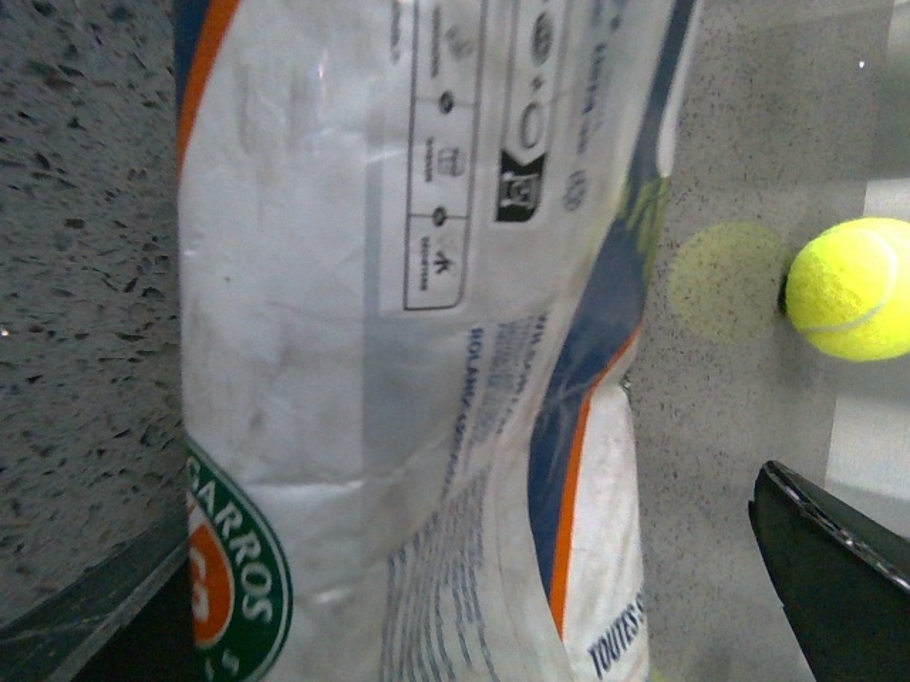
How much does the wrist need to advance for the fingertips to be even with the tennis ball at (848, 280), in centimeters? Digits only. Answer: 15.4
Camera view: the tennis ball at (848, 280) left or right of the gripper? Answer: right
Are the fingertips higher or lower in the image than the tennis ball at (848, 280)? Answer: lower
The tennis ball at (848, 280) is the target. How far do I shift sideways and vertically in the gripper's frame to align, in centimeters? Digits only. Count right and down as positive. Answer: (16.5, 2.9)
